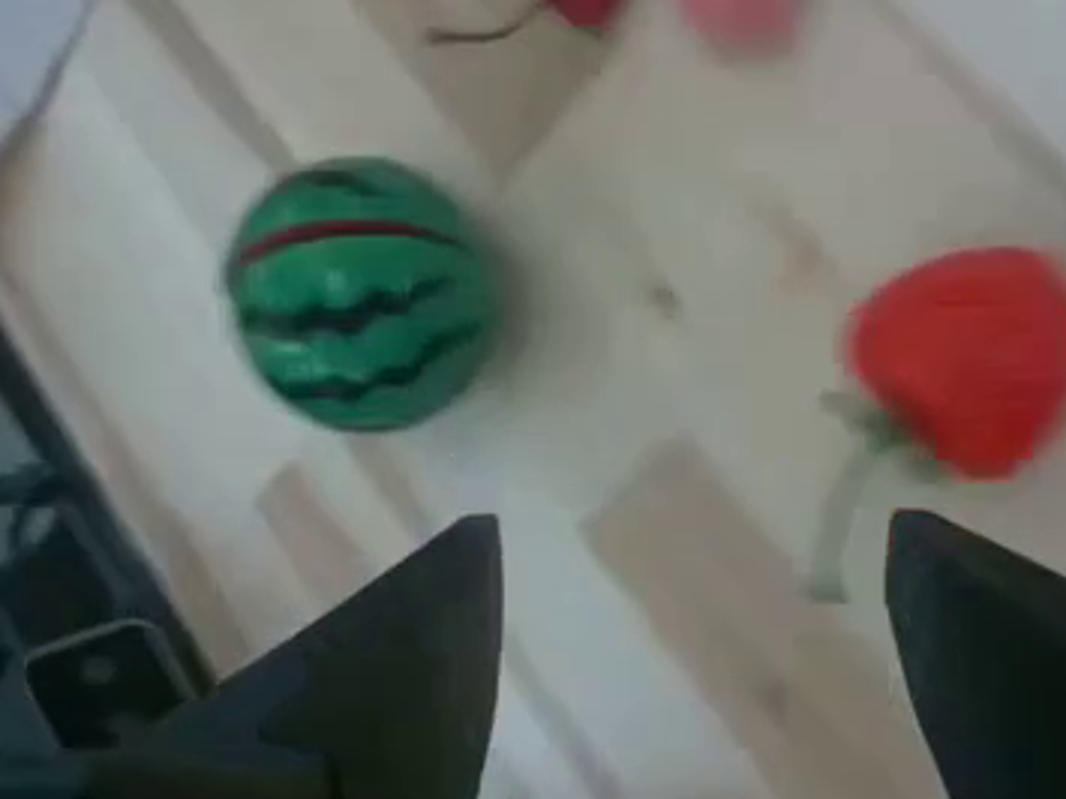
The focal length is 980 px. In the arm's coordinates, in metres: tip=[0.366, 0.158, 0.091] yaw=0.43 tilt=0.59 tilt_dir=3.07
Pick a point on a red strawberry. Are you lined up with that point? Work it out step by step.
Red strawberry: pixel (971, 352)
Going straight down, the gripper lands at: (909, 433)
Error right in the image ~ 0.017 m
Error up in the image ~ 0.018 m
Image right, in the arm's axes = (cos(yaw), sin(yaw)) = (cos(0.43), sin(0.43)) = (0.909, 0.417)
Image up, in the arm's axes = (-sin(yaw), cos(yaw)) = (-0.417, 0.909)
Move = error right * image right + error up * image up = 0.017 * (0.909, 0.417) + 0.018 * (-0.417, 0.909) = (0.008, 0.023) m
New position = tip + move = (0.366, 0.158) + (0.008, 0.023) = (0.374, 0.181) m
Length of the move = sqrt(0.008**2 + 0.023**2) = 0.024 m
Lined up (within 0.02 m)? 0.024 >= 0.02, so no
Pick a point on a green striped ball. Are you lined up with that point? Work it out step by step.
Green striped ball: pixel (361, 289)
Going straight down, the gripper lands at: (909, 433)
Error right in the image ~ -0.097 m
Error up in the image ~ 0.029 m
Image right, in the arm's axes = (cos(yaw), sin(yaw)) = (cos(0.43), sin(0.43)) = (0.909, 0.417)
Image up, in the arm's axes = (-sin(yaw), cos(yaw)) = (-0.417, 0.909)
Move = error right * image right + error up * image up = -0.097 * (0.909, 0.417) + 0.029 * (-0.417, 0.909) = (-0.100, -0.014) m
New position = tip + move = (0.366, 0.158) + (-0.100, -0.014) = (0.266, 0.144) m
Length of the move = sqrt((-0.100)**2 + (-0.014)**2) = 0.101 m
Lined up (within 0.02 m)? 0.101 >= 0.02, so no
